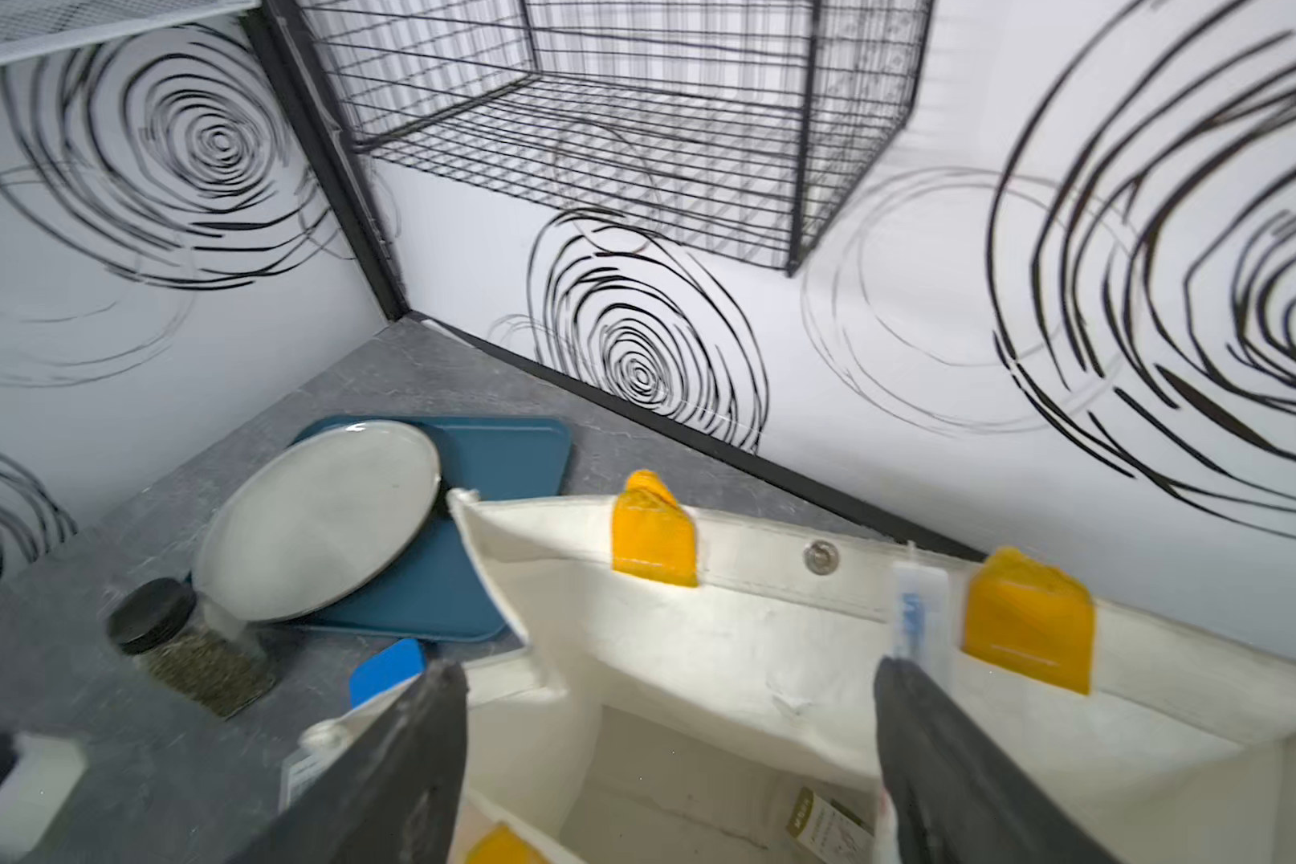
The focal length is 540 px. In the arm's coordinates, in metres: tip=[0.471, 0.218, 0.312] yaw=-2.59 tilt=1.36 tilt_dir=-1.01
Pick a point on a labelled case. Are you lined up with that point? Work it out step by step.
Labelled case: pixel (825, 826)
Going straight down, the gripper lands: below the picture
Offset right in the picture ≈ 0.074 m
Offset up in the picture ≈ 0.047 m
Picture right, in the arm's axes = (cos(yaw), sin(yaw)) = (cos(-2.59), sin(-2.59)) = (-0.852, -0.524)
Picture up, in the arm's axes = (-sin(yaw), cos(yaw)) = (0.524, -0.852)
Move = offset right × picture right + offset up × picture up = 0.074 × (-0.852, -0.524) + 0.047 × (0.524, -0.852) = (-0.038, -0.079) m
New position = tip + move = (0.471, 0.218) + (-0.038, -0.079) = (0.433, 0.139) m
Length of the move = √((-0.038)² + (-0.079)²) = 0.088 m
Lined up (within 0.02 m)? 0.088 ≥ 0.02, so no
